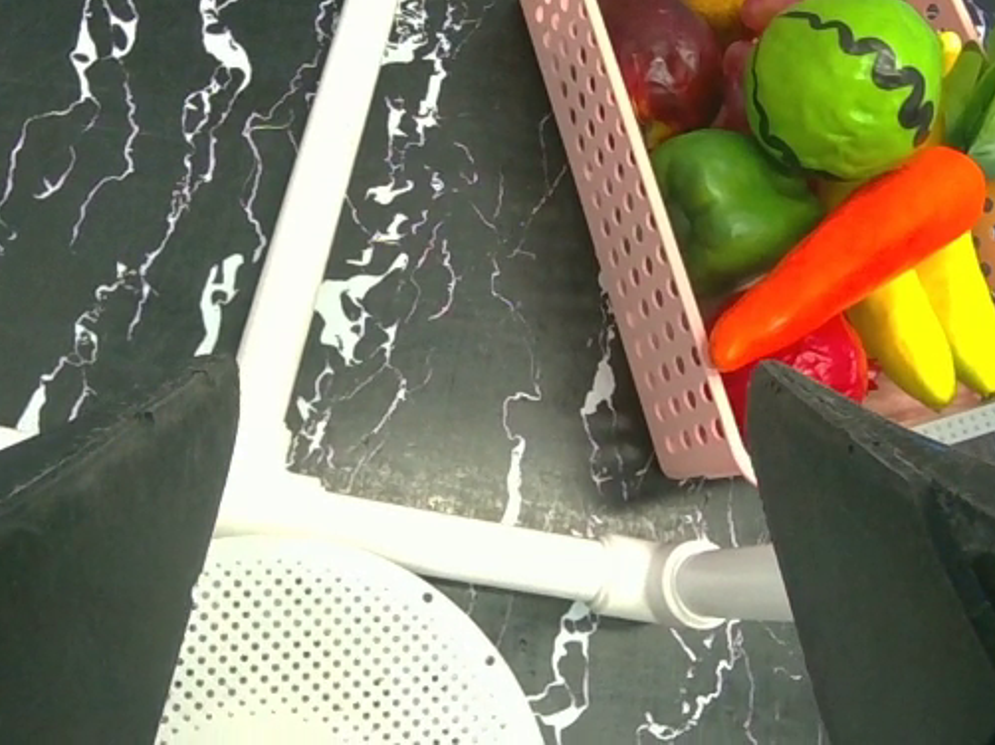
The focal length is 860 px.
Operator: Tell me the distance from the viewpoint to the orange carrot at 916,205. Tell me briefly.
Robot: The z-distance from the camera to the orange carrot at 916,205 is 36.4 centimetres.
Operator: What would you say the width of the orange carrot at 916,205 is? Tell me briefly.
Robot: The width across the orange carrot at 916,205 works out to 3.4 centimetres.
